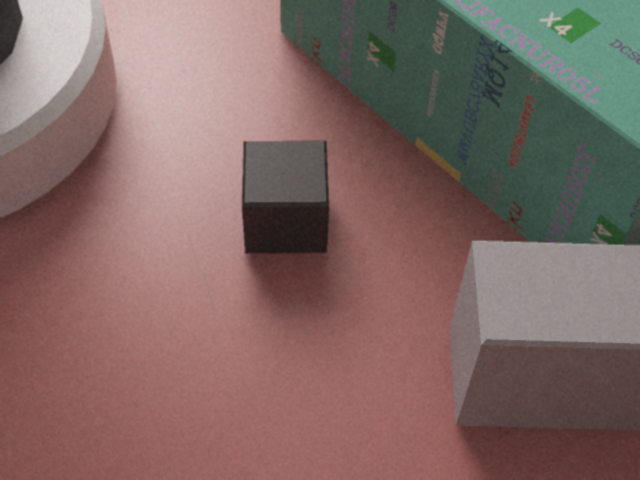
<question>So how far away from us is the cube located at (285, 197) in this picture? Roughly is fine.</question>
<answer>Approx. 30 cm.</answer>
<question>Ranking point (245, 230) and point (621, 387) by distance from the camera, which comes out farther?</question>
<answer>Point (245, 230).</answer>
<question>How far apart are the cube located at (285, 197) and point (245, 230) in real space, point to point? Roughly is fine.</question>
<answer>Approx. 2 cm.</answer>
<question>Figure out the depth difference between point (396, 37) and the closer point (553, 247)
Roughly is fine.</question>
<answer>Approx. 6 cm.</answer>
